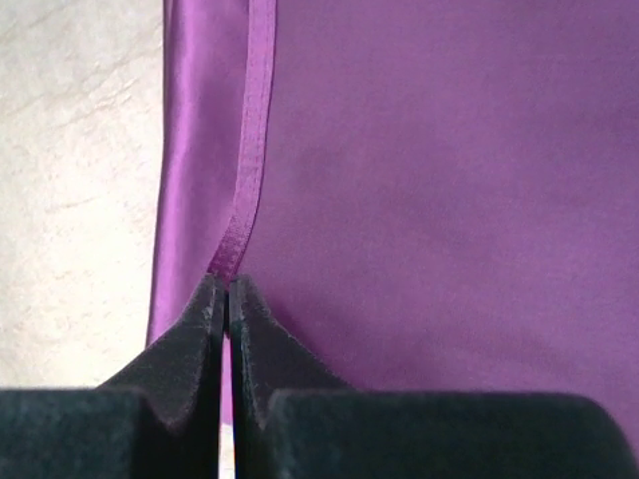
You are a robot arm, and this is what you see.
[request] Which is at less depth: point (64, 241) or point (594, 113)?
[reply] point (594, 113)
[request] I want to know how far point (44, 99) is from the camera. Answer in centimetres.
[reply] 22cm
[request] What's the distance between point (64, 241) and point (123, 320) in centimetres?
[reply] 4cm
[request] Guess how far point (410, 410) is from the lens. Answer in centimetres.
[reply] 3cm
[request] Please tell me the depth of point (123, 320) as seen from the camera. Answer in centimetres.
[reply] 22cm
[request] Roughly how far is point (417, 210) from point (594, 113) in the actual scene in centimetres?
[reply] 5cm
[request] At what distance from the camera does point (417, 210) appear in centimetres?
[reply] 17cm
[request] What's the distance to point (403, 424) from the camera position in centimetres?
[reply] 3cm
